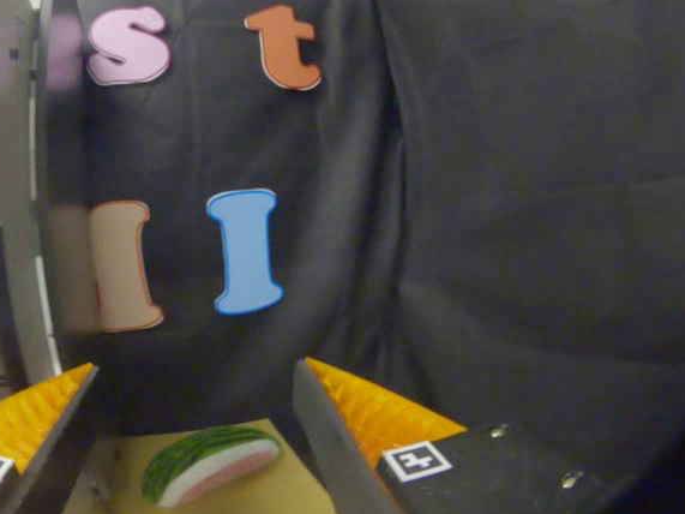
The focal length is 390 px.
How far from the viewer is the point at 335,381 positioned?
0.477 ft

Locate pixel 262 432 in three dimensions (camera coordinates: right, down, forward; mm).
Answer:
(-134, 429, 740)

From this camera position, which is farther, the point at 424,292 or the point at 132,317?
the point at 424,292

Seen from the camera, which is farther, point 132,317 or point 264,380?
point 264,380

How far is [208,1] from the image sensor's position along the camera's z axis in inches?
27.50

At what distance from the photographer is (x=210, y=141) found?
748 millimetres

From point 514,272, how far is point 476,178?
240mm

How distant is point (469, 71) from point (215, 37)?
602 mm

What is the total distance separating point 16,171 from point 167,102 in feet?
1.67

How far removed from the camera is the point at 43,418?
8.4 centimetres

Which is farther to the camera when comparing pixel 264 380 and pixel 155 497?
pixel 264 380

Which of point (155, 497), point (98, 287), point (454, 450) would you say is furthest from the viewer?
point (98, 287)

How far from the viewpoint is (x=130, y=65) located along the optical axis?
24.85 inches

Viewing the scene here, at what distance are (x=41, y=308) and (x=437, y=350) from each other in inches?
34.34

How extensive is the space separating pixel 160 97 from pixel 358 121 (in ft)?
1.57

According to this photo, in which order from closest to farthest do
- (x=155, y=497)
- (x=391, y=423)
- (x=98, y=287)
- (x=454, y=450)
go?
(x=454, y=450)
(x=391, y=423)
(x=155, y=497)
(x=98, y=287)

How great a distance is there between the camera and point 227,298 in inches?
32.65

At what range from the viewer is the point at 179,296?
2.534ft

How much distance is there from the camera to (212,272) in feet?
2.63

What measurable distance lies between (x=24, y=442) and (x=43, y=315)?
14.17 inches

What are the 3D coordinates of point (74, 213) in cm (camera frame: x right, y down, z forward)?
(-41.3, -7.2, 48.9)

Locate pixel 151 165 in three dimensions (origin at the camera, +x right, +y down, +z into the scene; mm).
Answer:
(-384, -214, 692)

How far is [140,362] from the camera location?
75.3 centimetres
